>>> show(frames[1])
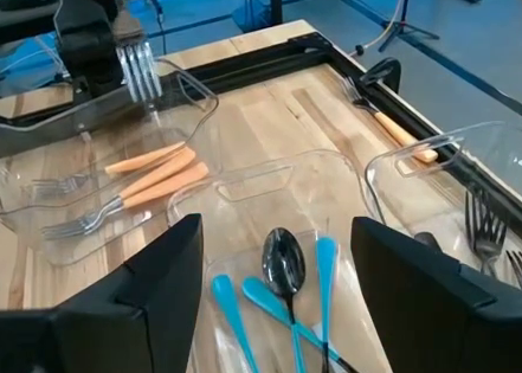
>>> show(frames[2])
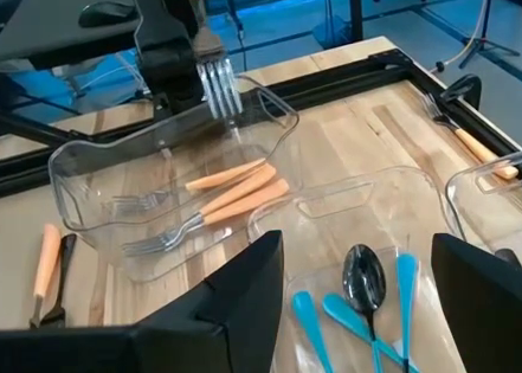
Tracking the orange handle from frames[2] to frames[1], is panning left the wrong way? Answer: no
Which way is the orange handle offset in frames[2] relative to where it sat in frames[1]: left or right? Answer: right
